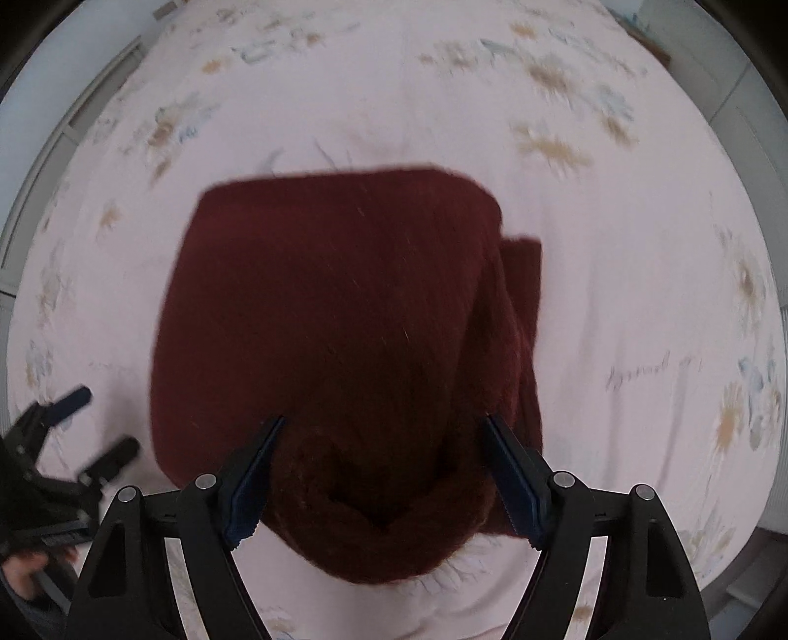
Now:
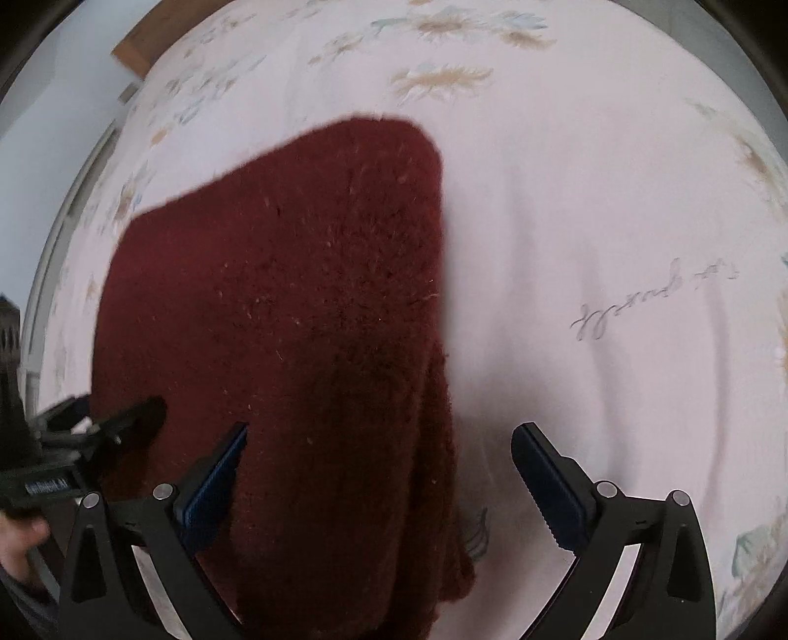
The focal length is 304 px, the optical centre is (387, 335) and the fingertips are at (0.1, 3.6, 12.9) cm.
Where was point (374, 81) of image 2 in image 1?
[498, 123]
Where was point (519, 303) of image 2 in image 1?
[581, 360]
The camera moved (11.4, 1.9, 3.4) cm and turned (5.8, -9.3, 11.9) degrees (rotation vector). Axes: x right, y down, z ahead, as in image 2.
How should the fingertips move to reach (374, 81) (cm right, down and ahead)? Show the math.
In image 1: (498, 123)
Lens distortion: too large to triangulate
Estimated depth ≈ 19.8 cm
Right of the camera ≈ -1.2 cm
Down from the camera ≈ -22.3 cm
Offset = (right, down, depth) − fingertips = (-1.2, -22.3, 19.8) − (0.1, 3.6, 12.9) = (-1.3, -25.9, 6.9) cm
Between the fingers? no
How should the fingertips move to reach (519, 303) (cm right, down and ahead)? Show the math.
In image 1: (581, 360)
Lens distortion: too large to triangulate
Estimated depth ≈ 12.9 cm
Right of the camera ≈ 6.0 cm
Down from the camera ≈ -1.5 cm
Offset = (right, down, depth) − fingertips = (6.0, -1.5, 12.9) − (0.1, 3.6, 12.9) = (5.9, -5.1, 0.0) cm
Between the fingers? no
